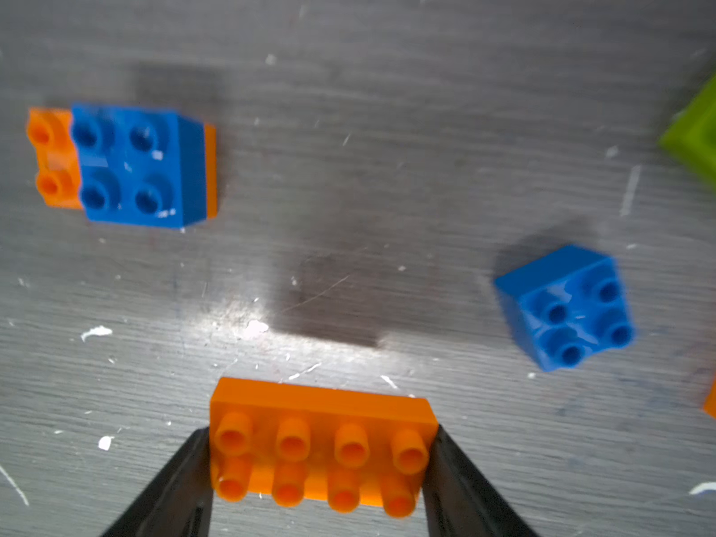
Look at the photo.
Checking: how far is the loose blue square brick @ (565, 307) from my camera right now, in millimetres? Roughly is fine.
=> 110
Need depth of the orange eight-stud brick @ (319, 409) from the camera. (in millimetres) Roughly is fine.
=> 81
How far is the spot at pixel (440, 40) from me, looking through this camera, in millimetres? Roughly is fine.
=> 103
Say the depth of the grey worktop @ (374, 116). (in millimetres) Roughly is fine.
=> 109
